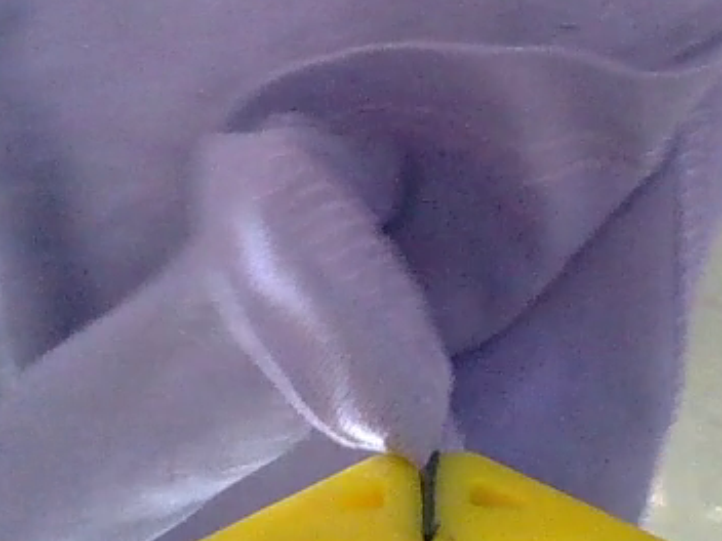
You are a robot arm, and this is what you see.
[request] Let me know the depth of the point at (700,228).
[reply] 0.131 meters
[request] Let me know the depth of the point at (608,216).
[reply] 0.134 meters
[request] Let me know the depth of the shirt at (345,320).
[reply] 0.114 meters
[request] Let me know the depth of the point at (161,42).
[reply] 0.158 meters
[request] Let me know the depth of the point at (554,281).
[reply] 0.140 meters
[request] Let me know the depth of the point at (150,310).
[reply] 0.137 meters
